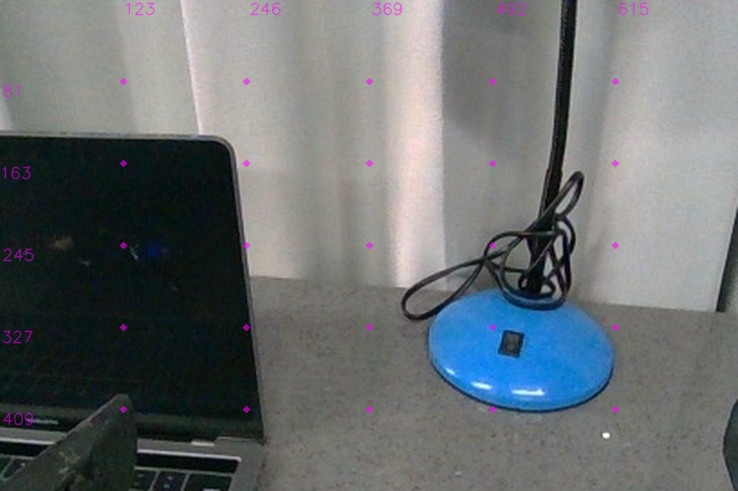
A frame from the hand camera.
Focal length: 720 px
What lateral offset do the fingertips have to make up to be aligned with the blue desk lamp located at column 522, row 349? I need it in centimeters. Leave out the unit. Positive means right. +10.8
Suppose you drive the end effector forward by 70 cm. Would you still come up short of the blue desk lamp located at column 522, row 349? Nope.
